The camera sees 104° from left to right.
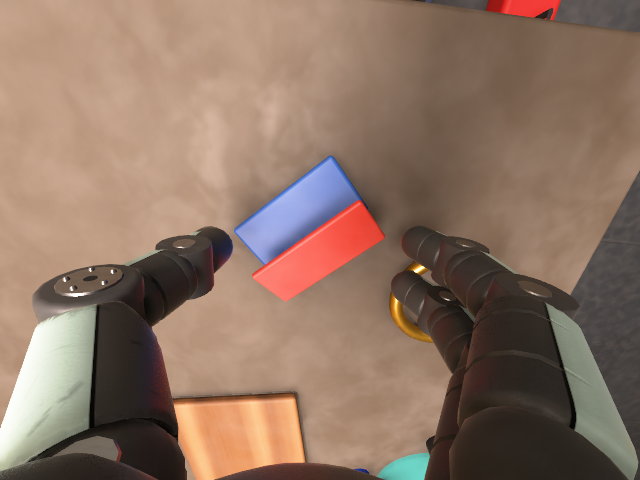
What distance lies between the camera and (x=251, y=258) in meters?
0.210

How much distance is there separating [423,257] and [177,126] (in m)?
0.181

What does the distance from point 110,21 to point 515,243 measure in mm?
321

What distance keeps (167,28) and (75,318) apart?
0.176 m

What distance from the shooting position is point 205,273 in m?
0.121

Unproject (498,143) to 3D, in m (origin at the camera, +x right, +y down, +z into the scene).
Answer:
(0.126, -0.068, 0.177)

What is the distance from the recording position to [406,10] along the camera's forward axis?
15.0cm

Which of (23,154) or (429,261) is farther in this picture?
(23,154)

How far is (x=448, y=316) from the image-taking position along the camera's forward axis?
0.119 metres

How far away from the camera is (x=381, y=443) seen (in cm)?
29.9

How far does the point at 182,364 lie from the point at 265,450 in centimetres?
14.3

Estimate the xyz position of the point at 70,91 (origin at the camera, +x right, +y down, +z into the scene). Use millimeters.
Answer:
(-165, -98, 166)

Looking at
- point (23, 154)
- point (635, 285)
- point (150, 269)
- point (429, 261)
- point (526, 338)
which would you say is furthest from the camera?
point (635, 285)

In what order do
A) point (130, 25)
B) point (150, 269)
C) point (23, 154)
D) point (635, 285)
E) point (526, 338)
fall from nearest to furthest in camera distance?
point (526, 338) → point (150, 269) → point (130, 25) → point (23, 154) → point (635, 285)

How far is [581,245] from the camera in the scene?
20.5 centimetres

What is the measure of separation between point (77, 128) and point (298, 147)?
0.502 feet

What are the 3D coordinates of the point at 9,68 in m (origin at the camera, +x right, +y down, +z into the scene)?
(-0.199, -0.110, 0.161)

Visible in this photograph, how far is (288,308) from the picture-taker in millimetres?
228

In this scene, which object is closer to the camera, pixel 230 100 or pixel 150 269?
pixel 150 269

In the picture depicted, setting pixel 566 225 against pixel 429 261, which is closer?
pixel 429 261

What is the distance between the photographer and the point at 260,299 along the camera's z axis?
0.738 ft

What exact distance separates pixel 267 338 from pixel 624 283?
174.7 cm

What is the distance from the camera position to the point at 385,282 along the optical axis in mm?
218
